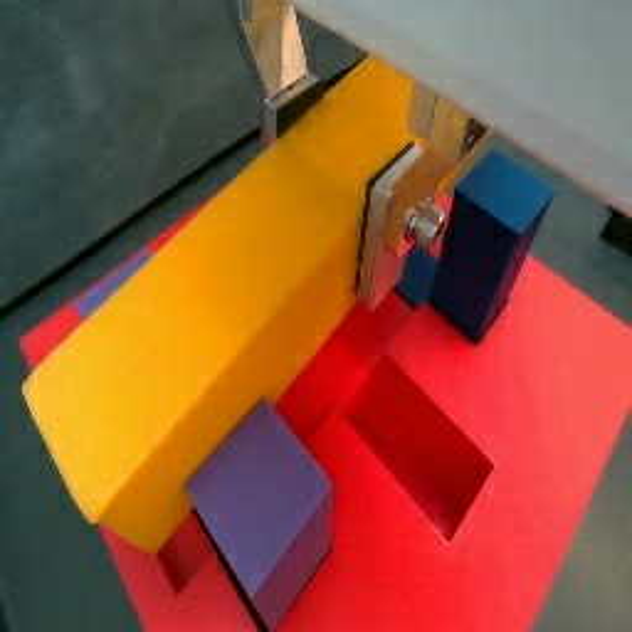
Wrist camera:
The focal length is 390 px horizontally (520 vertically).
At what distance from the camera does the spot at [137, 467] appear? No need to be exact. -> 8cm
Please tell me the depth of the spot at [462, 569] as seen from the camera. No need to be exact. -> 15cm
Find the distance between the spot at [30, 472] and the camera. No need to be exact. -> 22cm
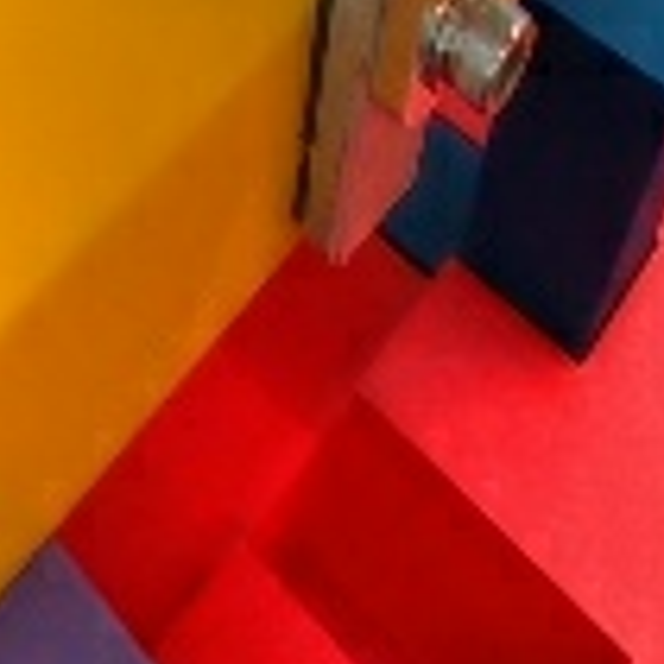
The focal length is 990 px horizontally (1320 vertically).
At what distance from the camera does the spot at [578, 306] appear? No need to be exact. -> 20cm
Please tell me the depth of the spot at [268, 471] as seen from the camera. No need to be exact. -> 20cm
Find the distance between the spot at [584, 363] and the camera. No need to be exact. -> 21cm
